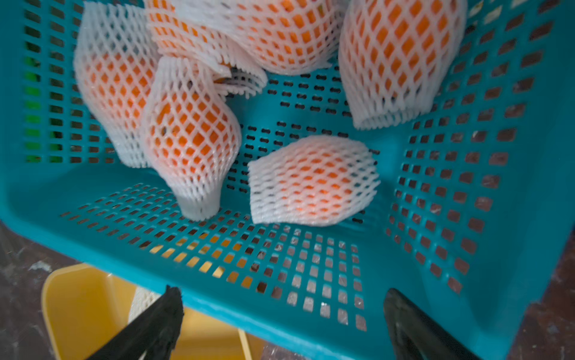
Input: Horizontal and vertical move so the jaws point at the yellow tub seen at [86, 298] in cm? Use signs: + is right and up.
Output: (-25, -15)
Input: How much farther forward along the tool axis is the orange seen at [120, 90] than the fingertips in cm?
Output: 11
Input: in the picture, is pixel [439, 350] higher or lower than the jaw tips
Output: Lower
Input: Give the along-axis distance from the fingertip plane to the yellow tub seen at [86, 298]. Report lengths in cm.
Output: 10
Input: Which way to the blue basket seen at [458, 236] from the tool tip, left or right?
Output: right
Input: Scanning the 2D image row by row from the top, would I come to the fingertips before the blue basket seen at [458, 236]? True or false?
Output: False
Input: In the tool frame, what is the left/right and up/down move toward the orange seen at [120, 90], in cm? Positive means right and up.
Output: (-13, 8)
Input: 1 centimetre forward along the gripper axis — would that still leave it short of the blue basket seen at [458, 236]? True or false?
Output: True
